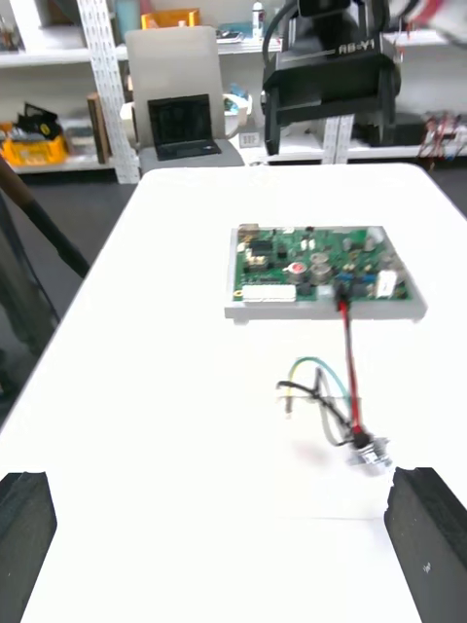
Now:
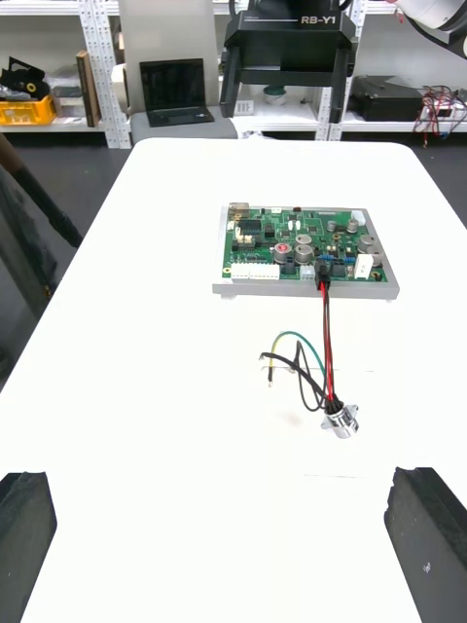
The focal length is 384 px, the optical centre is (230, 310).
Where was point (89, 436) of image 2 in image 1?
[93, 477]
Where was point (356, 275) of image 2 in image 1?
[378, 294]
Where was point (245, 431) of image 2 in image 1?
[263, 469]
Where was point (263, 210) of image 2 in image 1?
[274, 231]
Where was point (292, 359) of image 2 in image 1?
[311, 388]
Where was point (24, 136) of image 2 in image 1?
[38, 175]
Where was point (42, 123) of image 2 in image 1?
[55, 162]
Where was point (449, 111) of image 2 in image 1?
[453, 135]
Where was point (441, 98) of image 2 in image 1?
[444, 123]
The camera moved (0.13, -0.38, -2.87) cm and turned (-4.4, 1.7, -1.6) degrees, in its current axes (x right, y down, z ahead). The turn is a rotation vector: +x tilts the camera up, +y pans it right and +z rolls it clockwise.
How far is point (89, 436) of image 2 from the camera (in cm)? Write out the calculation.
In image 1: (93, 477)
Lens distortion: small
Without the rotation = (93, 477) rotated by (4.4, -1.7, 1.6) degrees = (80, 441)
Disparity in x = 80 - 89 = -9 px, too small to triangulate
Depth ≈ 44.6 cm
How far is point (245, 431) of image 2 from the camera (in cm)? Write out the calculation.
In image 1: (263, 469)
Lens distortion: small
Without the rotation = (263, 469) rotated by (4.4, -1.7, 1.6) degrees = (247, 436)
Disparity in y = 436 - 431 = 5 px, too small to triangulate
Depth ≈ 45.1 cm
